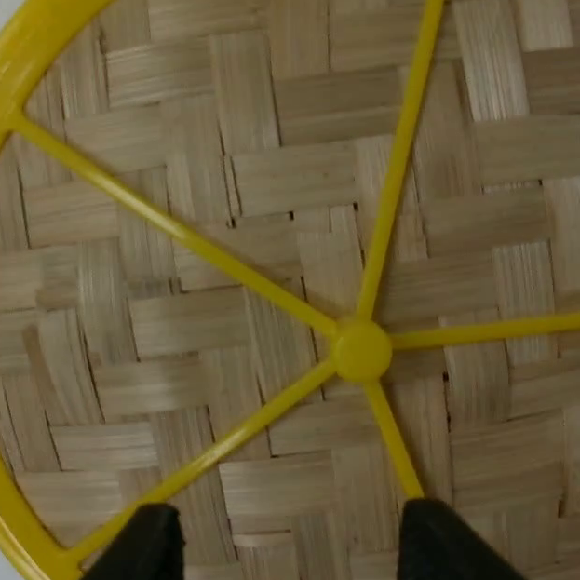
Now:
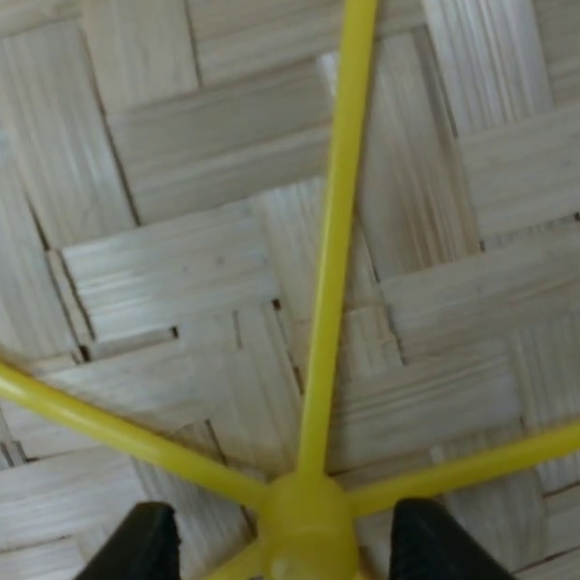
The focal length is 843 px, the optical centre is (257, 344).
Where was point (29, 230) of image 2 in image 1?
[215, 143]
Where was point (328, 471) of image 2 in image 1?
[374, 319]
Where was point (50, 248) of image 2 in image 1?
[226, 154]
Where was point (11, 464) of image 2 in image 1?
[172, 293]
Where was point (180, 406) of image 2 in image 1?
[288, 265]
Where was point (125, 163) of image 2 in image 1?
[278, 111]
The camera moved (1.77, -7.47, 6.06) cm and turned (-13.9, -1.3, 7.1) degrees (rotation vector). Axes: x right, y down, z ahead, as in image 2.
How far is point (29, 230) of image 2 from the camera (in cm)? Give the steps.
Same point in image 1: (215, 143)
Lens distortion: small
With the camera's turn undone = (215, 143) rotated by (13.9, 1.3, -7.1) degrees = (191, -84)
Parallax in y = -84 - 230 = -314 px
Pixels from centre = -84 - 344 = -428 px
Depth = (focal length * move down - pixels from centre * move ahead) / parallax = (843 * (-7.47) - (-428) * 6.06) / (-314) = (-6297.21 - (-2593.68)) / (-314) = -3703.53 / (-314) = 11.8 cm
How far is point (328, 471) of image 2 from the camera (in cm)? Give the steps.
Same point in image 1: (374, 319)
Lens distortion: small
With the camera's turn undone = (374, 319) rotated by (13.9, 1.3, -7.1) degrees = (381, 92)
Parallax in y = 92 - 471 = -379 px
Pixels from centre = 92 - 344 = -252 px
Depth = (focal length * move down - pixels from centre * move ahead) / parallax = (843 * (-7.47) - (-252) * 6.06) / (-379) = (-6297.21 - (-1527.12)) / (-379) = -4770.09 / (-379) = 12.6 cm
